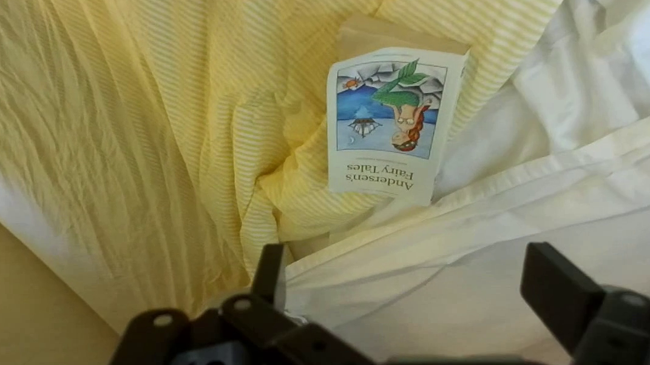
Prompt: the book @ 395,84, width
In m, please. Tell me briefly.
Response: To fit around the book @ 395,84, the fingers should spread 0.127 metres.

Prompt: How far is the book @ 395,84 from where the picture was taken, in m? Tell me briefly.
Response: The distance from the camera to the book @ 395,84 is 0.433 metres.

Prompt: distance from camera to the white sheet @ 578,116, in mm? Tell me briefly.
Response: The distance from the camera to the white sheet @ 578,116 is 405 millimetres.

